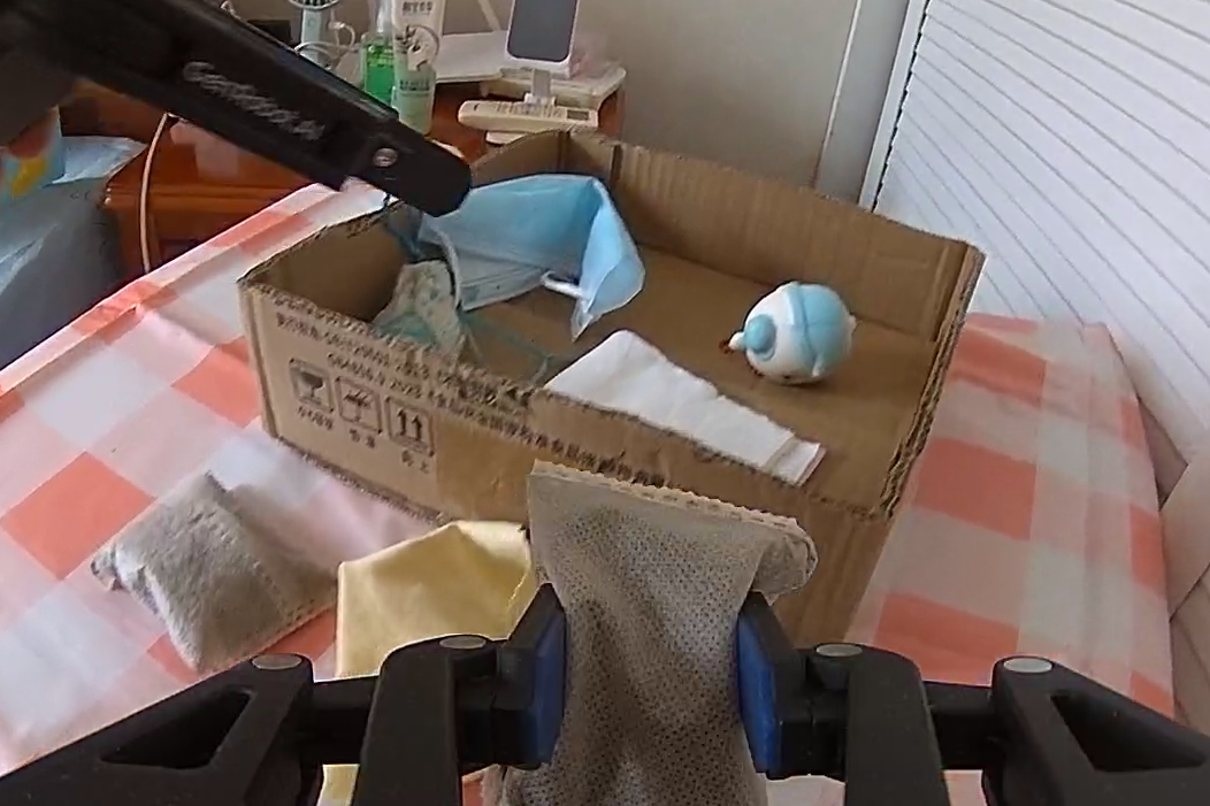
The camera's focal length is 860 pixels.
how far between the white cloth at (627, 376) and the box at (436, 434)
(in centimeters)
10.0 cm.

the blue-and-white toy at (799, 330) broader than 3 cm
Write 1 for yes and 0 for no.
1

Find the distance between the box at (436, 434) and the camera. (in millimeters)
297 mm.

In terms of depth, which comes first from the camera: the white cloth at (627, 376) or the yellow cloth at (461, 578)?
The yellow cloth.

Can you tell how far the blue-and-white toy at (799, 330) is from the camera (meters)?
0.377 m.

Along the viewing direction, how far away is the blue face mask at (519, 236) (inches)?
16.6 in.

